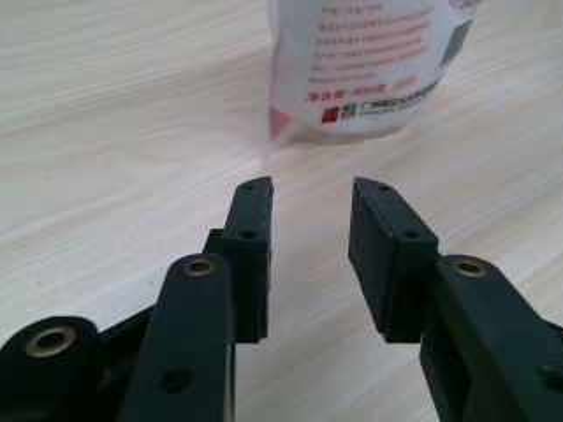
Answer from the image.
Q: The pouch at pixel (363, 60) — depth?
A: 15.5 centimetres.
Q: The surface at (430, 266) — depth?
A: 8.1 centimetres.
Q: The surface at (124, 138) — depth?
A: 19.3 centimetres.
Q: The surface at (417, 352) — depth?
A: 14.2 centimetres.
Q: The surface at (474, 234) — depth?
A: 17.5 centimetres.
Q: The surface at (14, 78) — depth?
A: 21.2 centimetres.
